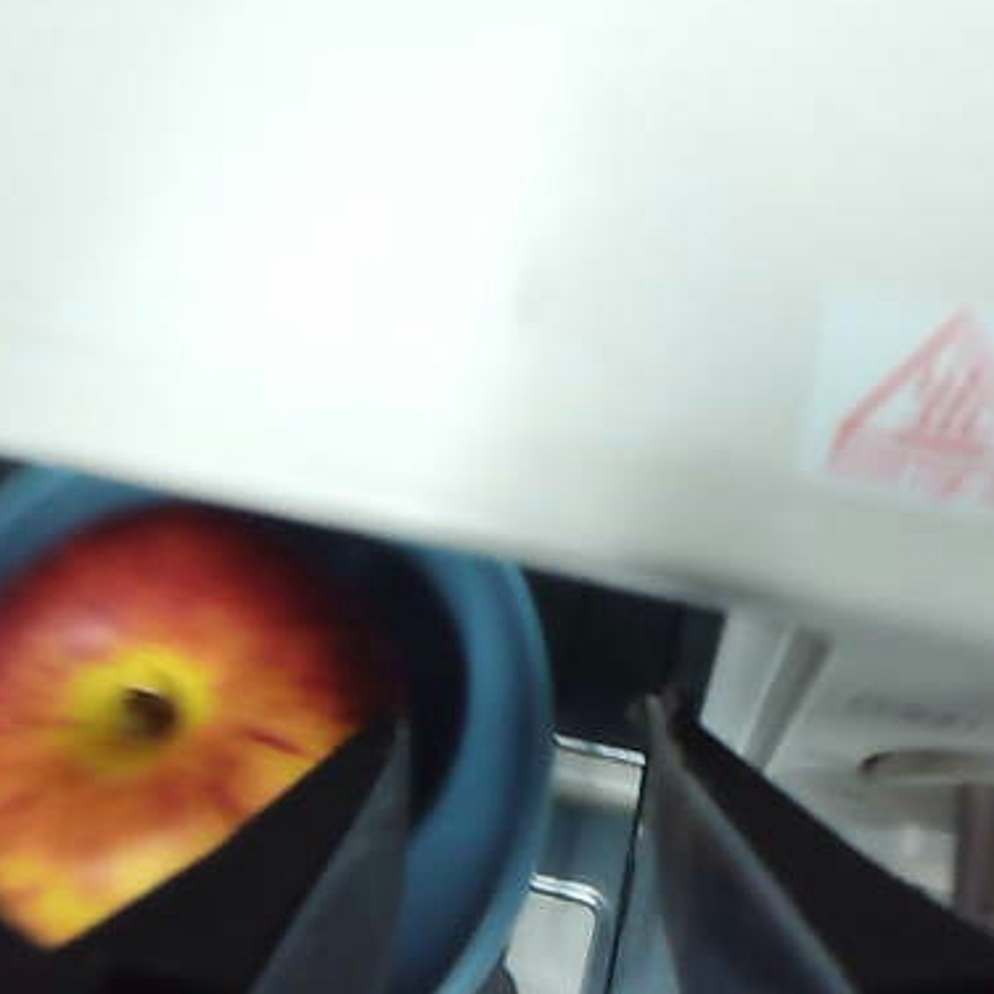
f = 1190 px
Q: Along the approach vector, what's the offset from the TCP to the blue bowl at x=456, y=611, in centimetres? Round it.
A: 6 centimetres
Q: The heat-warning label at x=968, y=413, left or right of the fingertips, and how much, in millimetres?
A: right 44 millimetres
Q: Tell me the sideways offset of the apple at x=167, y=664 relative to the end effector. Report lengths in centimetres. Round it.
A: left 6 centimetres
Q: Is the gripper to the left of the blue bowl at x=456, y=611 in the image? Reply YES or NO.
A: NO
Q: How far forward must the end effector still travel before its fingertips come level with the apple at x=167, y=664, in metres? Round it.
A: 0.06 metres
